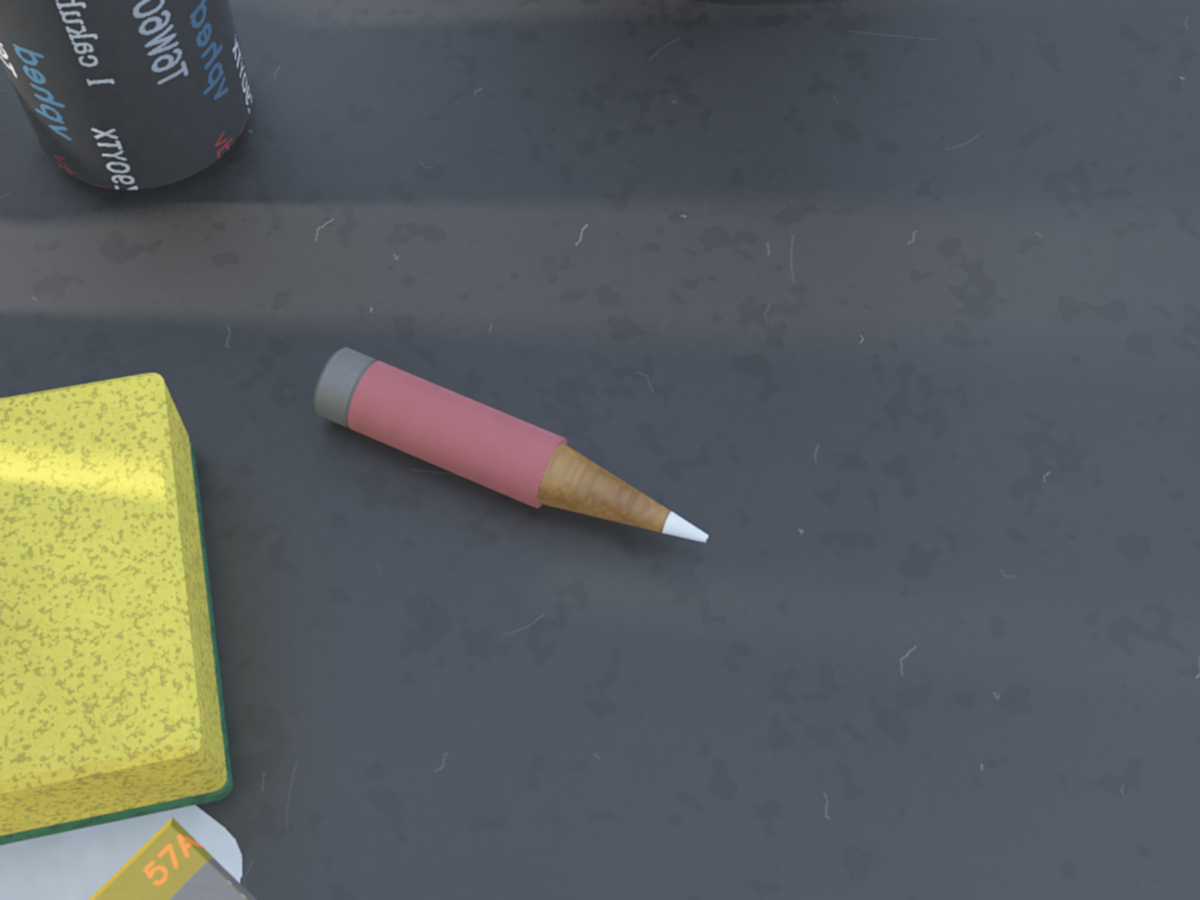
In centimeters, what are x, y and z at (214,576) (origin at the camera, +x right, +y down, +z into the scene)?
(-9.3, 3.1, 36.8)

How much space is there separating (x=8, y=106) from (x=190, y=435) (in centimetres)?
12.4

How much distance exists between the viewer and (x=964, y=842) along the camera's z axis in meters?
0.344

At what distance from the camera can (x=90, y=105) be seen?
1.258ft

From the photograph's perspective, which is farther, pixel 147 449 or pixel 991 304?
pixel 991 304

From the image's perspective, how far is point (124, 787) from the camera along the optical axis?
1.049 ft

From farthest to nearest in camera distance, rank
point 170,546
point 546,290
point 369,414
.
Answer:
point 546,290 → point 369,414 → point 170,546

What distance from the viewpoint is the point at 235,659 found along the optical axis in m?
0.359

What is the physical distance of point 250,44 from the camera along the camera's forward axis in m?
0.447

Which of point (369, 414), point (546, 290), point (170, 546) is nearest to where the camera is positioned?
point (170, 546)

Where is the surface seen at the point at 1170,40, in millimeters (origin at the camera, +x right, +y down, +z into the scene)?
(172, -123, 458)

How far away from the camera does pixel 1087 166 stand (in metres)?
0.435

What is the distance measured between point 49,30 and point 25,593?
0.135 m

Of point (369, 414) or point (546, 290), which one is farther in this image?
point (546, 290)

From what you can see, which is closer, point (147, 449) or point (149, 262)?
point (147, 449)

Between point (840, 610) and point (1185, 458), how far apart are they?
10.2 cm

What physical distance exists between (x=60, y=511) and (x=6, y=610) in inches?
0.96

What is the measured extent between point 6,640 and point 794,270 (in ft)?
0.723

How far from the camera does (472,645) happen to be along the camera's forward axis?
0.362 m

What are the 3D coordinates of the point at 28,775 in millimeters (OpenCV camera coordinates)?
(-115, 66, 306)

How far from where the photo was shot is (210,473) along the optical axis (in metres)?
0.381

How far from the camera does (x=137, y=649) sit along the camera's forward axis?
1.048 feet

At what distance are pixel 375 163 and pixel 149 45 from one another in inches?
2.97
